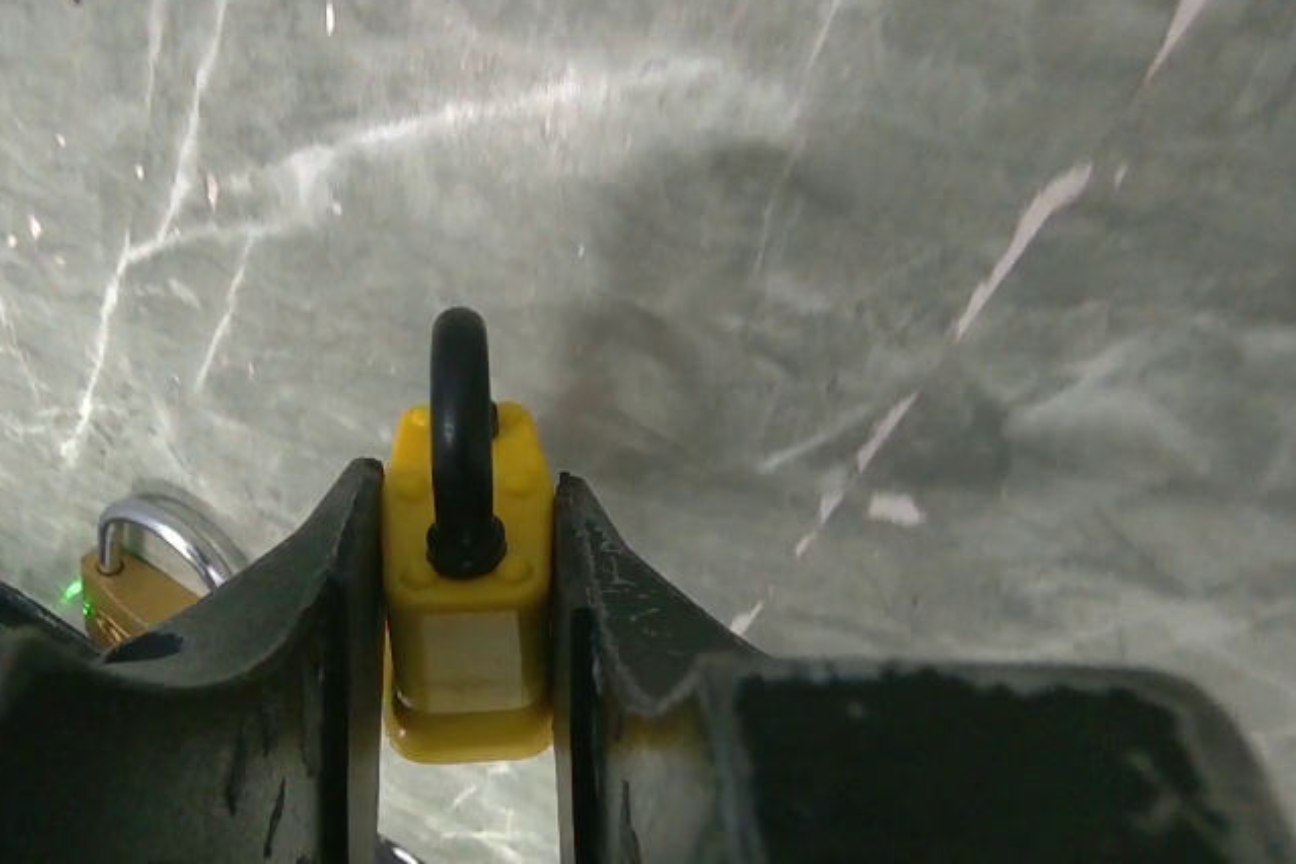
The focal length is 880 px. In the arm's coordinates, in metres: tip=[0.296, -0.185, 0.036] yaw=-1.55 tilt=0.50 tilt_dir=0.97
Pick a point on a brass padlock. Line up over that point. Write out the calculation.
Brass padlock: at (136, 595)
Going straight down, the gripper lands at: (547, 399)
Offset right in the image ≈ -0.142 m
Offset up in the image ≈ -0.121 m
Image right, in the arm's axes = (cos(yaw), sin(yaw)) = (cos(-1.55), sin(-1.55)) = (0.021, -1.000)
Image up, in the arm's axes = (-sin(yaw), cos(yaw)) = (1.000, 0.021)
Move = offset right × image right + offset up × image up = -0.142 × (0.021, -1.000) + (-0.121) × (1.000, 0.021) = (-0.124, 0.139) m
Goal = tip + move = (0.296, -0.185) + (-0.124, 0.139) = (0.172, -0.046) m
Length of the move = √((-0.124)² + 0.139²) = 0.186 m
Already lined up (within 0.02 m)? 0.186 ≥ 0.02, so no
